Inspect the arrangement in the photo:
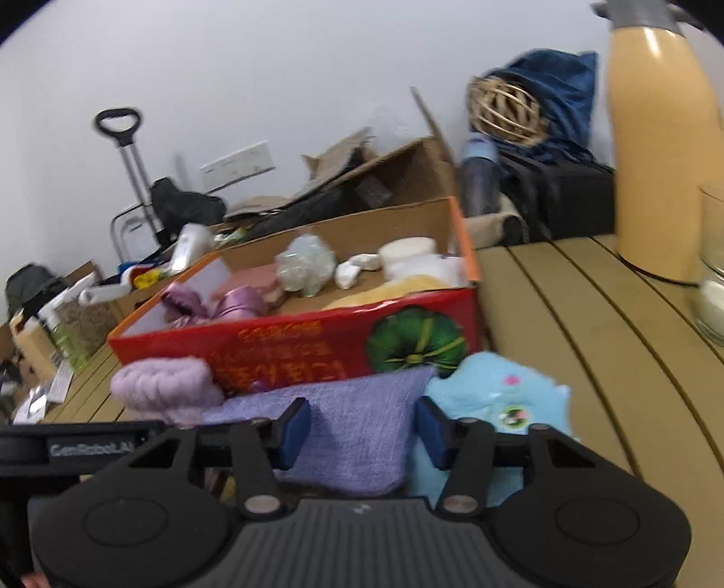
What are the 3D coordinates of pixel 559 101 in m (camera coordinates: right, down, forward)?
(0.419, -0.484, 0.508)

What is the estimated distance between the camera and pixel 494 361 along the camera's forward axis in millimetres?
162

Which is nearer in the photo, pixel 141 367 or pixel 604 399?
pixel 604 399

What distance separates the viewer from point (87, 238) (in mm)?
1041

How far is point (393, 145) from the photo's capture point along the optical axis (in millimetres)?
759

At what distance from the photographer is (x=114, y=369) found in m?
0.372

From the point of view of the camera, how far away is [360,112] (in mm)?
775

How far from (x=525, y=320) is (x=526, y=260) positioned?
0.117 meters

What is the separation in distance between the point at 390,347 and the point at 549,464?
0.421 ft

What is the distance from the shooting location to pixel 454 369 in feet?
0.611

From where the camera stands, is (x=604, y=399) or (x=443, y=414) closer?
(x=443, y=414)

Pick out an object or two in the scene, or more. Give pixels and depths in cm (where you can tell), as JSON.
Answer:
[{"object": "purple woven cloth", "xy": [358, 430], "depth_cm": 13.5}, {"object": "tall yellow thermos", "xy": [656, 158]}, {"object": "wooden slat table", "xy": [566, 339], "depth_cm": 20.8}, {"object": "wicker ball", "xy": [502, 109], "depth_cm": 59.1}, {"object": "red cardboard box", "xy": [294, 344], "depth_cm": 19.9}, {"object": "fluffy lilac roll", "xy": [163, 389], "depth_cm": 19.7}]

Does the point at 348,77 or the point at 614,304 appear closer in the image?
the point at 614,304

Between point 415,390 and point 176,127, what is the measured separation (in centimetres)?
113.8

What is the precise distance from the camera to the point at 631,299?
0.219m

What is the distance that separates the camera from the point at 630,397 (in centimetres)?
14.9

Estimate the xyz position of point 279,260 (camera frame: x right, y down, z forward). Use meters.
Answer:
(-0.093, -0.073, 0.357)

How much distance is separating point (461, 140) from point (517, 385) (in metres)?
0.851
